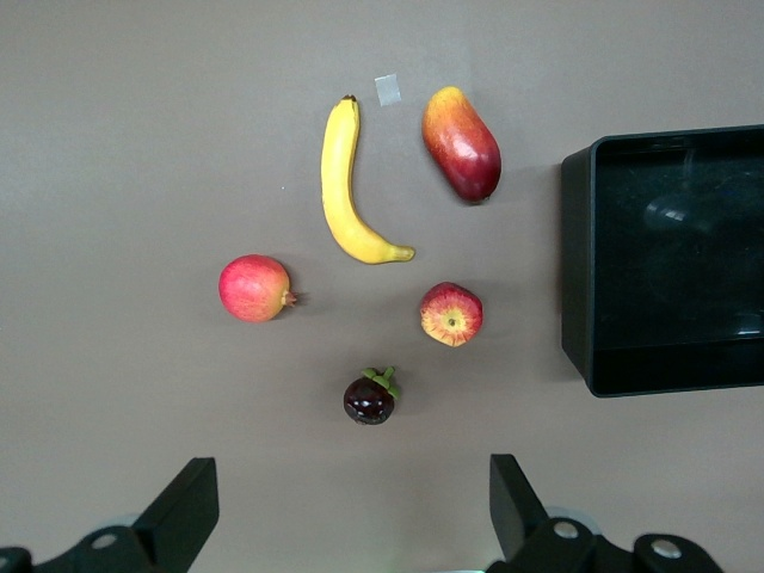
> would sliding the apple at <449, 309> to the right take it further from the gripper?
Yes
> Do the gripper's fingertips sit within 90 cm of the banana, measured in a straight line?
Yes
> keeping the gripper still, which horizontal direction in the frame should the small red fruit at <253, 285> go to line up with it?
Right
